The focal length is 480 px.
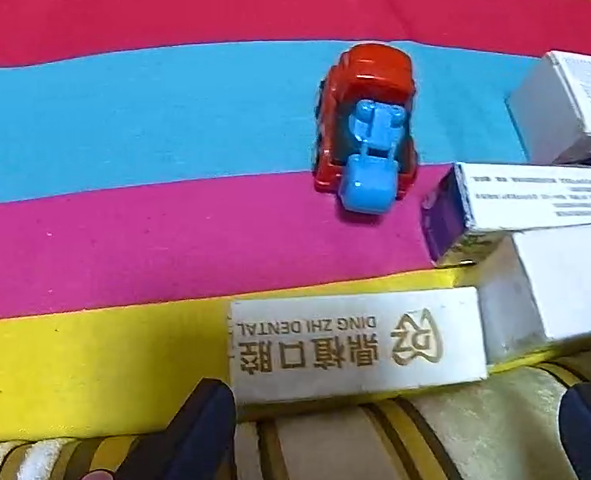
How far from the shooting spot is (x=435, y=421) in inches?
4.94

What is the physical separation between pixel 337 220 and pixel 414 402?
2.58 inches

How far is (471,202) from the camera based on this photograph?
136mm

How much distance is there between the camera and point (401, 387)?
0.133 meters

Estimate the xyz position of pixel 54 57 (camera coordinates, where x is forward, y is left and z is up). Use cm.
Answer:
(17.3, 10.3, 7.4)

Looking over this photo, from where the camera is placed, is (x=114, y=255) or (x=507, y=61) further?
(x=507, y=61)

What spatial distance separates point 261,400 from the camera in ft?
0.419

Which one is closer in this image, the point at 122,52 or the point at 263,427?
the point at 263,427

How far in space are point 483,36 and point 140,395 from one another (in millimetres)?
213

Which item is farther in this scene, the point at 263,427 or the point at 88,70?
the point at 88,70

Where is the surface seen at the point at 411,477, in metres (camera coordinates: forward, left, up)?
(0.108, -0.027, -0.059)

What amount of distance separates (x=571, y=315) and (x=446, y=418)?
0.046 meters

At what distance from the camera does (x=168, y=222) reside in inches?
6.19

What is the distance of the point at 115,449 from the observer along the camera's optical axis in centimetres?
12.6

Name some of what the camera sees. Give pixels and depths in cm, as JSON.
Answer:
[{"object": "long dental box", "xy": [357, 344], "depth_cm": 13.5}, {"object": "striped cloth", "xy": [92, 121], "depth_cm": 16.7}, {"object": "red-and-blue toy car", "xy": [366, 132], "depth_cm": 14.9}]

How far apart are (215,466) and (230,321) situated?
0.148 ft

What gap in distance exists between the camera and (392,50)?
0.155 m

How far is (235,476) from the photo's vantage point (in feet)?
0.375
